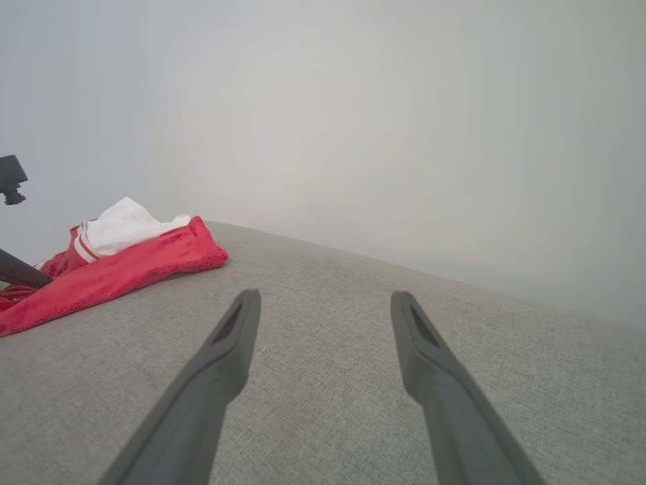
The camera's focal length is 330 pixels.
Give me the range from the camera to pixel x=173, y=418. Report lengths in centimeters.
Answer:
Approximately 6.3 centimeters
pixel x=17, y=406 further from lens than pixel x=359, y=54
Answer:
No
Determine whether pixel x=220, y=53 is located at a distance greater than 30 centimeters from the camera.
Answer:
Yes
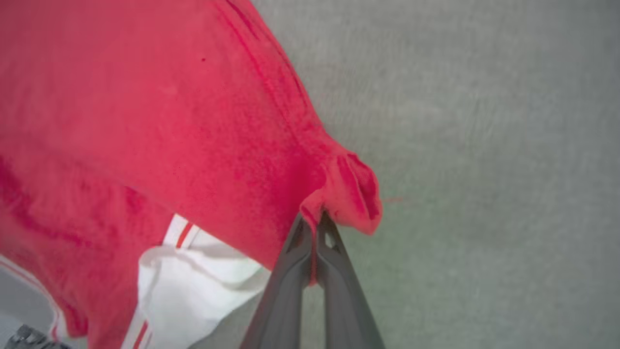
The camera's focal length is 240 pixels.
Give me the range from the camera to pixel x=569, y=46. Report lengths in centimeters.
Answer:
Approximately 14.1 centimeters
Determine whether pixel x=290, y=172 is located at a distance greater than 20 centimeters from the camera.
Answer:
No
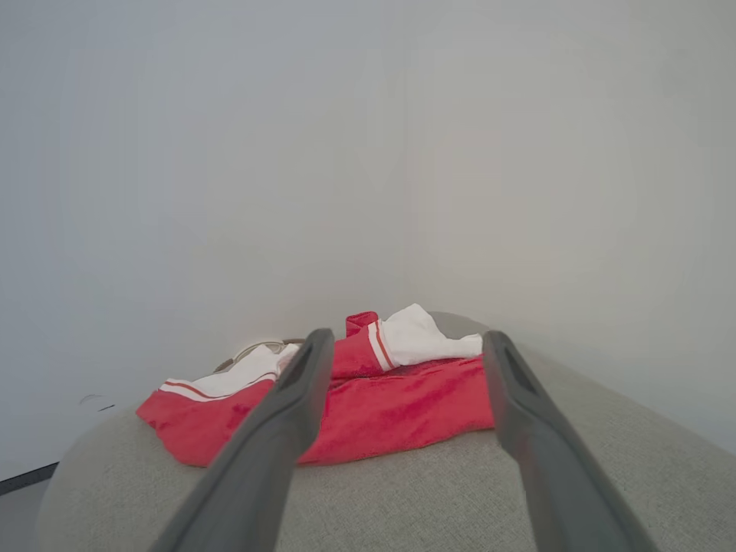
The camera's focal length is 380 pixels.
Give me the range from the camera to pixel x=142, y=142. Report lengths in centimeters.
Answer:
Approximately 77.8 centimeters
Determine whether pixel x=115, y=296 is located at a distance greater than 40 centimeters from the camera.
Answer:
Yes
